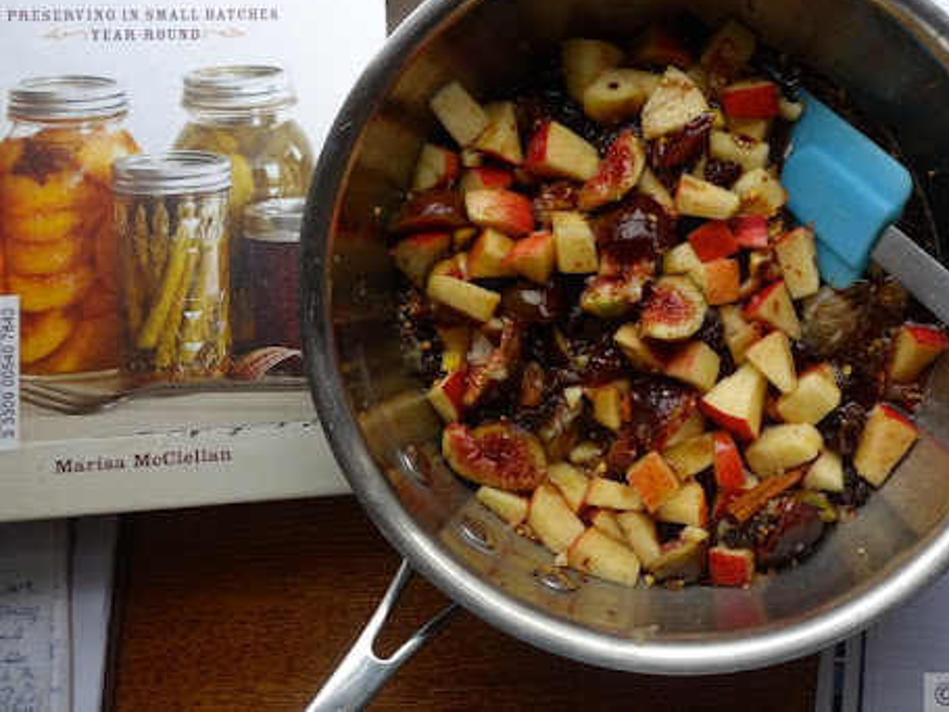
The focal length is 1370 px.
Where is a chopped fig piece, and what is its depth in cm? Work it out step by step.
Pixel: (495, 456)
Opposite edges: (441, 439), (545, 468)
Apparent size = sqrt((545 - 441)^2 + (468 - 439)^2) = 108 px
Actual size: about 4.0 cm
Depth = focal length * actual size / apparent size = 1370 * 4.0 / 108 = 50.7 cm
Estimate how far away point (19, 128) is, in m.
0.52
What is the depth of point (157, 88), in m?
0.53
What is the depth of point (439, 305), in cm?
51.6
